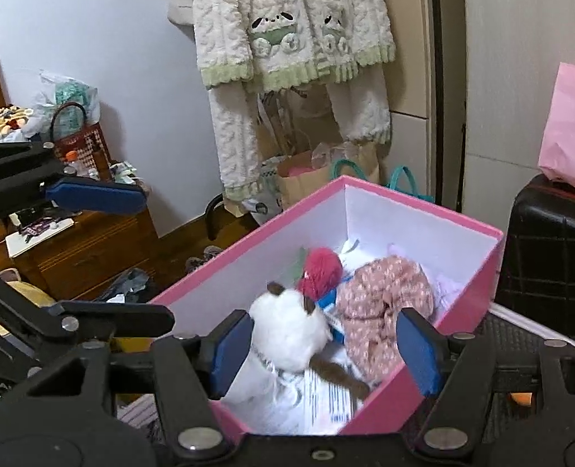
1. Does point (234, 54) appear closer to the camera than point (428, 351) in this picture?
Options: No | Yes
No
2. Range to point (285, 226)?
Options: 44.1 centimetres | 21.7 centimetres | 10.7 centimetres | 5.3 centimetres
44.1 centimetres
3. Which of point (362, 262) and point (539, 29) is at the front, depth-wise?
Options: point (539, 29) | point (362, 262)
point (362, 262)
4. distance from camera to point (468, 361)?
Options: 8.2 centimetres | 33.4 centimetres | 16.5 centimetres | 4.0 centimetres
8.2 centimetres
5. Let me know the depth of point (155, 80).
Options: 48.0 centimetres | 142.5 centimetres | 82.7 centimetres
142.5 centimetres
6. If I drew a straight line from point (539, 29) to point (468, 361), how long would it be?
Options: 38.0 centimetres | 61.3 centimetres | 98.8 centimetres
98.8 centimetres
